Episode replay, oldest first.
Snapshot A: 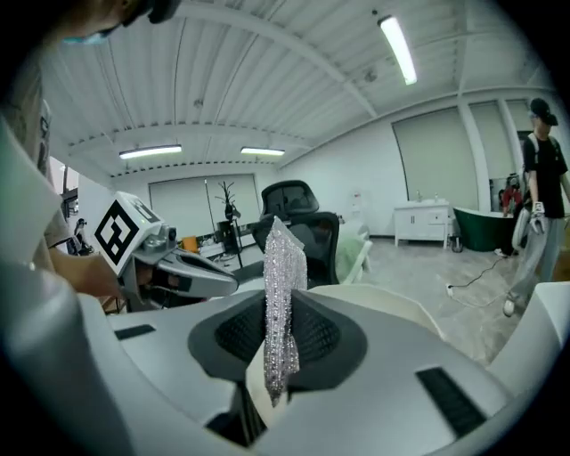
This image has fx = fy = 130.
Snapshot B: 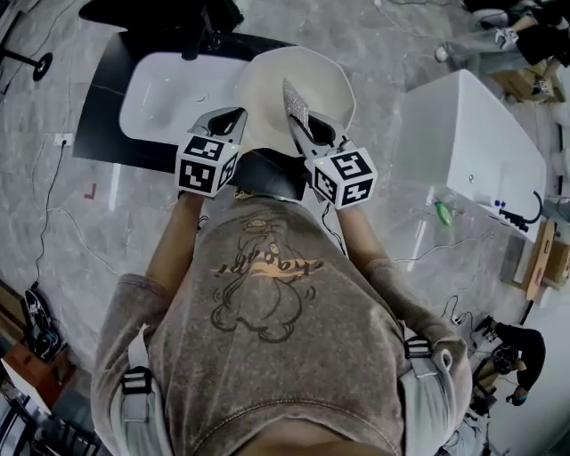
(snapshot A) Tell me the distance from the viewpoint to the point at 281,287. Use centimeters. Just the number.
9
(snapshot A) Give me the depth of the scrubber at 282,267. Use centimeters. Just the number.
10
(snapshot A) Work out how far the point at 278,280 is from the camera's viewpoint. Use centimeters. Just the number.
9
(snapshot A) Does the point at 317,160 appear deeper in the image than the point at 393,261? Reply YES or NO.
YES
